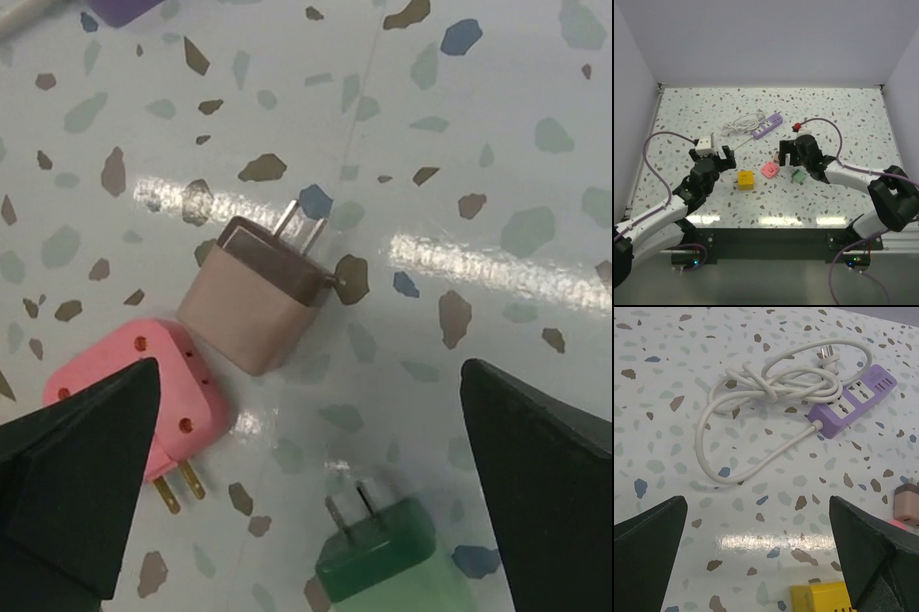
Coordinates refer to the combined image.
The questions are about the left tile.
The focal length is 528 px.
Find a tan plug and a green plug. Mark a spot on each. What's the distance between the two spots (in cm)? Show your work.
Tan plug: pixel (252, 299), depth: about 18.2 cm
Green plug: pixel (390, 562), depth: about 17.0 cm
Offset in the image plane: about 9.8 cm
Depth offset = 18.2 - 17.0 = 1.2 cm
Total distance = sqrt(offset in the image plane^2 + depth offset^2) = sqrt(9.8^2 + 1.2^2) = 9.9 cm
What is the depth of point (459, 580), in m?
0.184
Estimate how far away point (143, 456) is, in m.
0.136
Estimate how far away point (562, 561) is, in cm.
8.9
